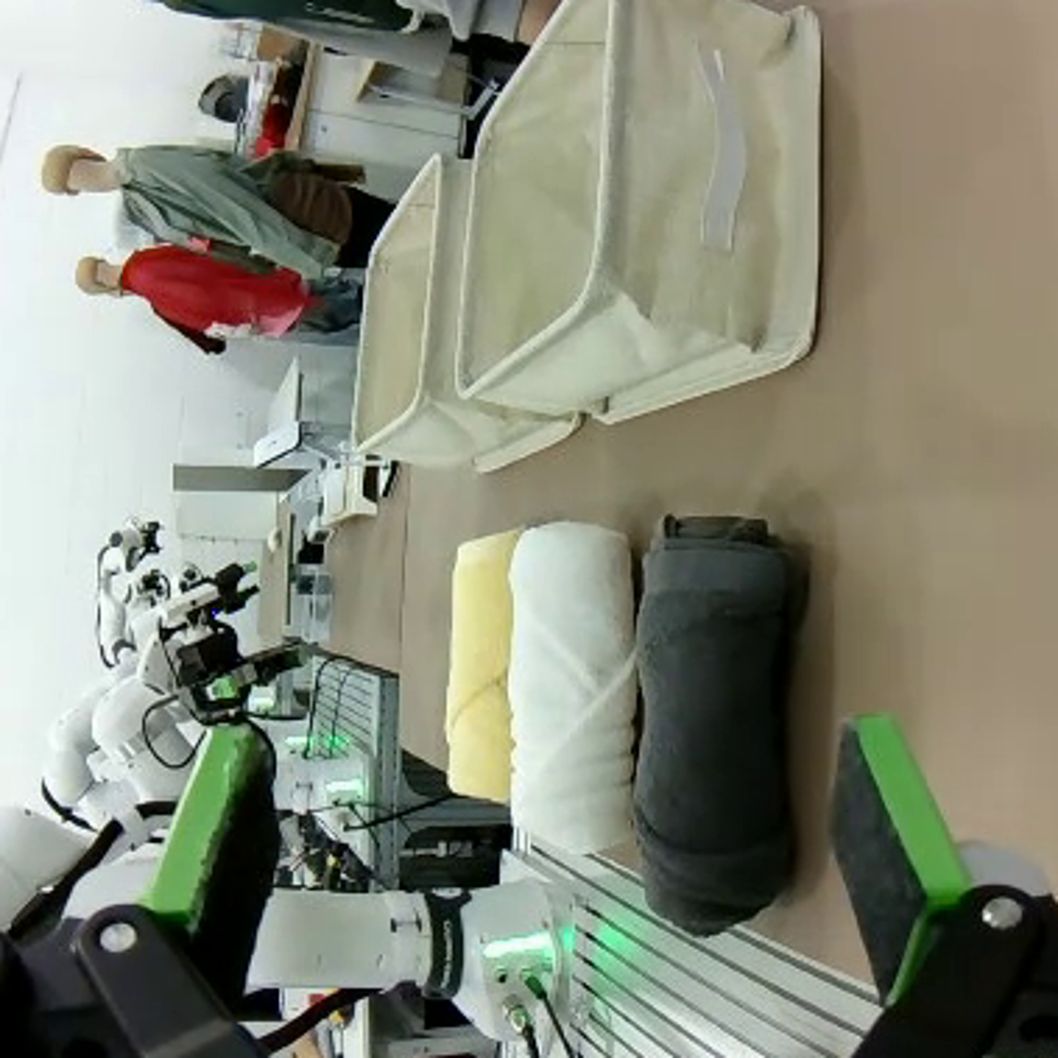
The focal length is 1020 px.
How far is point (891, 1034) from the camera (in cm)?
8.5
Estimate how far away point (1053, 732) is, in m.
0.350
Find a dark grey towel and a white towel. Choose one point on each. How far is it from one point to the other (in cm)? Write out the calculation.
Dark grey towel: pixel (710, 799), depth ≈ 47.0 cm
White towel: pixel (573, 671), depth ≈ 64.0 cm
Difference in the image plane ≈ 7.3 cm
Depth difference = 64.0 - 47.0 = 17.0 cm
Distance = √(difference in the image plane² + depth difference²) = √(7.3² + 17.0²) = 18.5 cm
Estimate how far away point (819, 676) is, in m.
0.497
